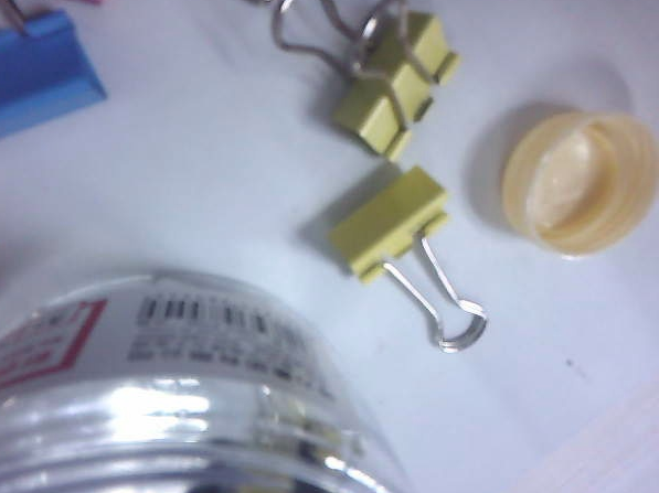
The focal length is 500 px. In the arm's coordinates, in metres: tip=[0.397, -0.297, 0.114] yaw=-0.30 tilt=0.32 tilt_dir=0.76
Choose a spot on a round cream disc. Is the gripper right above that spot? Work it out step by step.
Round cream disc: at (582, 183)
Spot straight below the gripper: (258, 386)
Gap right in the image ≈ 0.076 m
Gap up in the image ≈ 0.051 m
Image right, in the arm's axes = (cos(yaw), sin(yaw)) = (cos(-0.30), sin(-0.30)) = (0.955, -0.296)
Image up, in the arm's axes = (-sin(yaw), cos(yaw)) = (0.296, 0.955)
Move = gap right × image right + gap up × image up = 0.076 × (0.955, -0.296) + 0.051 × (0.296, 0.955) = (0.088, 0.026) m
Goal = tip + move = (0.397, -0.297) + (0.088, 0.026) = (0.485, -0.271) m
Distance to move = √(0.088² + 0.026²) = 0.092 m
Lined up (within 0.02 m)? 0.092 ≥ 0.02, so no
